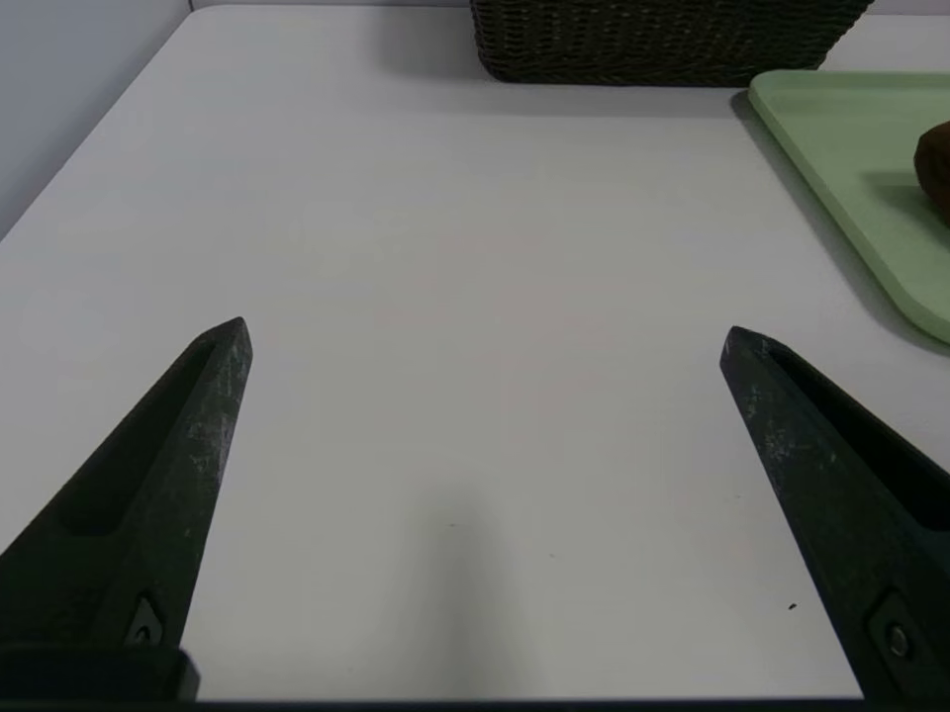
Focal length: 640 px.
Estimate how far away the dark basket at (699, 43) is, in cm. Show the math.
Real size ~ 23.4 cm
Edges: (477, 43), (834, 43)
Size in pixels = 834 - 477 = 357 px
Distance = focal length * real size / size in pixels = 640 * 23.4 / 357 = 41.9 cm
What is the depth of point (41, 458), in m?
0.231
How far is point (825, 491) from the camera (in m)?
0.090
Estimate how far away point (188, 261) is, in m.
0.312
